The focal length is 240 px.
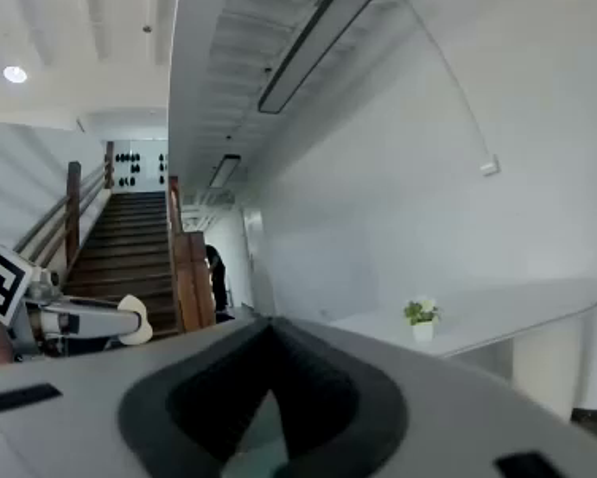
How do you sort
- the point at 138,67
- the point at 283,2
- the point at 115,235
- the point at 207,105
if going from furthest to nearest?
1. the point at 138,67
2. the point at 115,235
3. the point at 207,105
4. the point at 283,2

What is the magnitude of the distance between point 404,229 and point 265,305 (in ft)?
9.225

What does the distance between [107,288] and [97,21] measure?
441.9 cm

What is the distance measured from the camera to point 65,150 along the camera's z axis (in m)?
2.241

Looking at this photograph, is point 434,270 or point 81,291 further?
point 81,291

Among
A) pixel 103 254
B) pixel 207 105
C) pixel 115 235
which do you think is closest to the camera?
pixel 207 105

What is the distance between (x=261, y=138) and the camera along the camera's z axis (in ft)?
9.583

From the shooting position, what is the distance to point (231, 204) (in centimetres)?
484.6

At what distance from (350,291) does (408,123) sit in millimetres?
1396

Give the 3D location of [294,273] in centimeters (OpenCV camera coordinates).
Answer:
(-4.5, 42.1, 289.6)

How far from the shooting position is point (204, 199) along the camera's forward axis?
15.239ft

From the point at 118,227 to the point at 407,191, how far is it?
386.4cm

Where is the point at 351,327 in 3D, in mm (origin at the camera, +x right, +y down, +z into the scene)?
(235, 395, 1051)

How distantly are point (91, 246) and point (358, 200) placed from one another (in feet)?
11.035

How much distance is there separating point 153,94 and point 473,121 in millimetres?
6111

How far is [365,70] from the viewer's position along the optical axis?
1.535 metres

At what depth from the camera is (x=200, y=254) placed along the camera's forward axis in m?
1.178

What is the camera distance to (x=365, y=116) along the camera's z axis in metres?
1.636

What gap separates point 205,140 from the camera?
105.60 inches

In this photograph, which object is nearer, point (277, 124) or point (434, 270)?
point (434, 270)

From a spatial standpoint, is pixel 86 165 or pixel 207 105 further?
pixel 86 165

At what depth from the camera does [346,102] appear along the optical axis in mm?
1770

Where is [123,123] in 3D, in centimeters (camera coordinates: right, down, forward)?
(-464.5, -294.4, 488.4)
